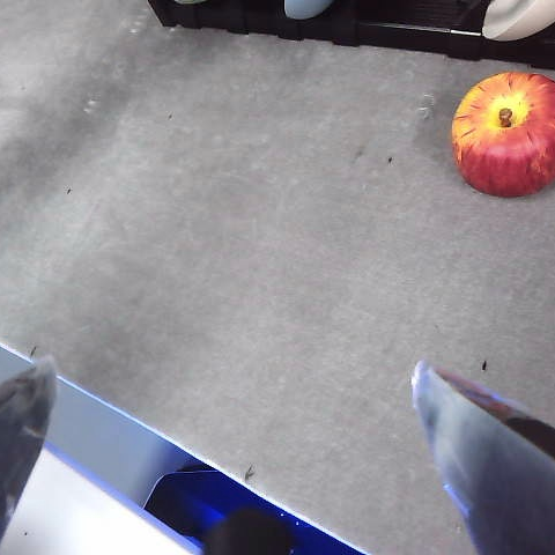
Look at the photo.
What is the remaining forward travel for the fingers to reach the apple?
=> 0.206 m more.
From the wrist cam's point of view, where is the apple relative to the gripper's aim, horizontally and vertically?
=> Just 0.163 m right and 0.045 m up.
